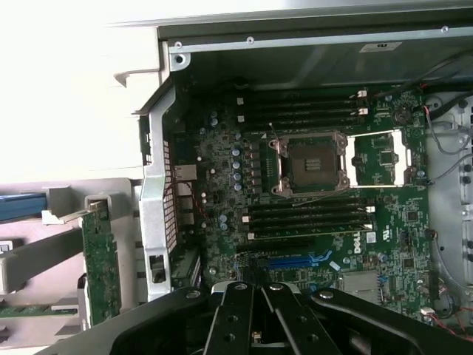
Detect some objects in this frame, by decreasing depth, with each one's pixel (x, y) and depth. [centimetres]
1. black cable: [452, 86], 36.8 cm
2. black cable: [443, 109], 36.7 cm
3. black cable: [453, 308], 36.1 cm
4. green circuit board: [20, 310], 35.2 cm
5. green motherboard: [312, 190], 35.2 cm
6. blue plastic part: [309, 260], 35.1 cm
7. green circuit board: [235, 160], 35.1 cm
8. metal CPU socket: [309, 165], 35.0 cm
9. green circuit board: [100, 252], 31.2 cm
10. blue plastic part: [12, 207], 27.5 cm
11. black cable: [455, 57], 26.6 cm

